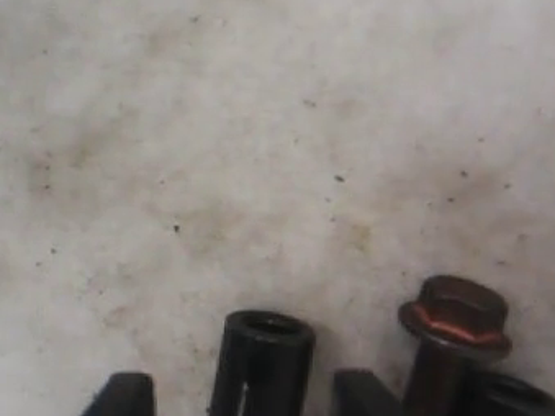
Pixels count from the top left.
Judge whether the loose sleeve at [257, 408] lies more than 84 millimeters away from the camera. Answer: yes
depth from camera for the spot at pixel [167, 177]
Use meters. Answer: Its depth is about 0.159 meters.
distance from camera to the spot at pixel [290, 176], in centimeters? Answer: Roughly 15.6 centimeters.
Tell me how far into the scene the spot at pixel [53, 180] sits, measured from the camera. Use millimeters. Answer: 161 millimeters from the camera.
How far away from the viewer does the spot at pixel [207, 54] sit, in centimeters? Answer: Somewhere near 15.5 centimeters.
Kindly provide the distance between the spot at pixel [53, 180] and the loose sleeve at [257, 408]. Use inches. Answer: Approximately 2.4 inches.
